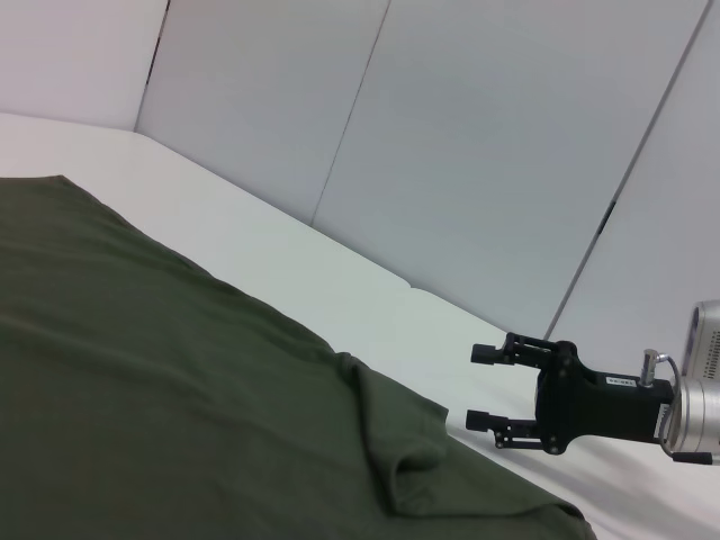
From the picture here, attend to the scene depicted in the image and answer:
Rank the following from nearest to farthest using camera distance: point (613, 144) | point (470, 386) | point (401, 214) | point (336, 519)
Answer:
1. point (336, 519)
2. point (470, 386)
3. point (613, 144)
4. point (401, 214)

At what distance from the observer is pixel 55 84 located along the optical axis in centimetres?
98.4

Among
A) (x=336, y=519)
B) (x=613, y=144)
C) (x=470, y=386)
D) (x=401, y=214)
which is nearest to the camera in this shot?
(x=336, y=519)

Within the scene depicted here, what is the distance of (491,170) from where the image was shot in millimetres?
868

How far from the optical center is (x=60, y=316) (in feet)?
1.64

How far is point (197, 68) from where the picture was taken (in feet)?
3.49

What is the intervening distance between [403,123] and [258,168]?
246mm

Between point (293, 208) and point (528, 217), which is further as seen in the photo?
point (293, 208)

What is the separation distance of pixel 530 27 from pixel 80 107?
2.147ft

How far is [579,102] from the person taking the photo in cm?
81.1

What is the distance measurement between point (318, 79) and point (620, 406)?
0.65 meters

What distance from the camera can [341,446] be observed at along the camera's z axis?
1.552 ft

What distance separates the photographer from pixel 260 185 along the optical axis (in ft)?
3.41

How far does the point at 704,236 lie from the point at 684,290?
64 millimetres

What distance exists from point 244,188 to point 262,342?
1.687 ft

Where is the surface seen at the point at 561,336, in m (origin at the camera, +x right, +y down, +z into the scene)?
(0.257, 0.077, 0.846)

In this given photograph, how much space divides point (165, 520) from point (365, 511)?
0.12 meters

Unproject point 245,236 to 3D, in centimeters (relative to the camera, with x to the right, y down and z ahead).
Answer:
(-13.2, -4.7, 84.7)

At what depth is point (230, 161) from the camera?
1.06 m

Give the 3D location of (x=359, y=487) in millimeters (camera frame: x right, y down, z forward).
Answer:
(4, 135, 435)

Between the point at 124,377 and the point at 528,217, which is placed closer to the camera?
the point at 124,377

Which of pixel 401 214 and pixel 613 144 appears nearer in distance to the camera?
pixel 613 144

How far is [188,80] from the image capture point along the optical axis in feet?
3.53
